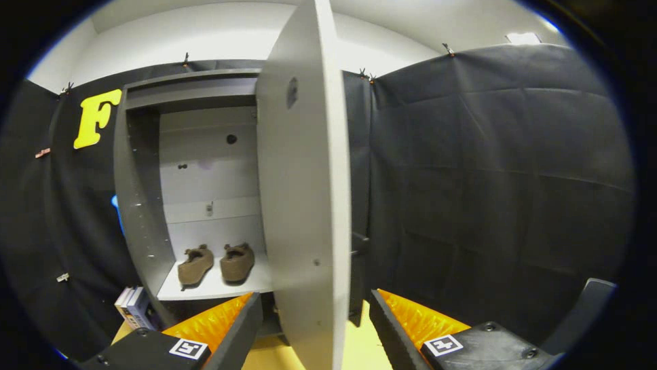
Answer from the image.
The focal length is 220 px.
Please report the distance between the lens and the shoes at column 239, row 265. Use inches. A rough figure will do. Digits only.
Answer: 20
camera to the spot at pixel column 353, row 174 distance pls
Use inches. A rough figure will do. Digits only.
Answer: 48
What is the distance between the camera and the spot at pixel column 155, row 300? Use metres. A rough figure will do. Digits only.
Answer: 0.36
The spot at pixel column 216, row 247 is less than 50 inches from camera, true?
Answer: Yes.
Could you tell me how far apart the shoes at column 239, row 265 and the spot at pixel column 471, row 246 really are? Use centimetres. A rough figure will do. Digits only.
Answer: 85
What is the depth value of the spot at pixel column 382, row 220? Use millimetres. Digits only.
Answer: 1196
